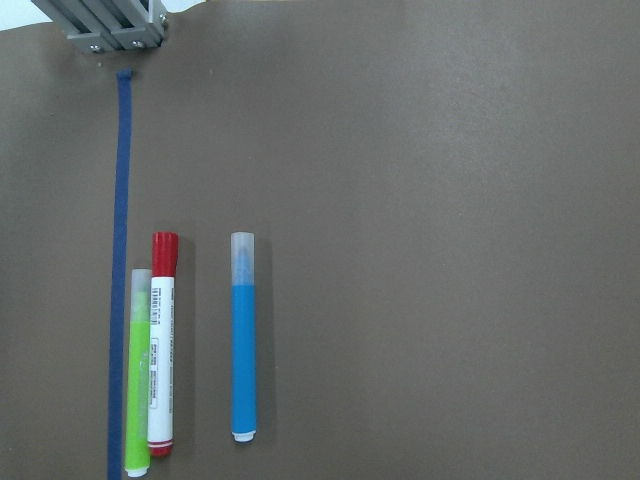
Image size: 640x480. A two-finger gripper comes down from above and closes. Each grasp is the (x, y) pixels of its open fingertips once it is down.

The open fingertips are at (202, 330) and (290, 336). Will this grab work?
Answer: Yes

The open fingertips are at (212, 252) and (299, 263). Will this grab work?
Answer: No

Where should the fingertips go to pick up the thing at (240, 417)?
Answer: [[219, 333], [272, 332]]

